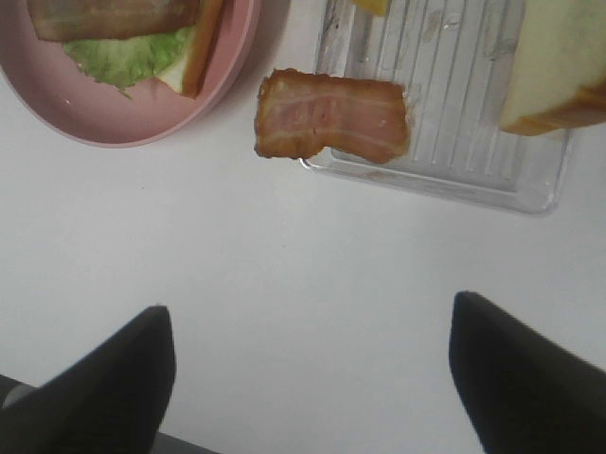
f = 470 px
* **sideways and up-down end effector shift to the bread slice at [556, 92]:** Right 4.1 in, up 1.9 in.
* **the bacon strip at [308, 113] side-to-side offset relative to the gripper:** Right 0.2 in.
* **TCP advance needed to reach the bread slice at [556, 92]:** 3.7 in.
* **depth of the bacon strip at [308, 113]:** 9.4 in.
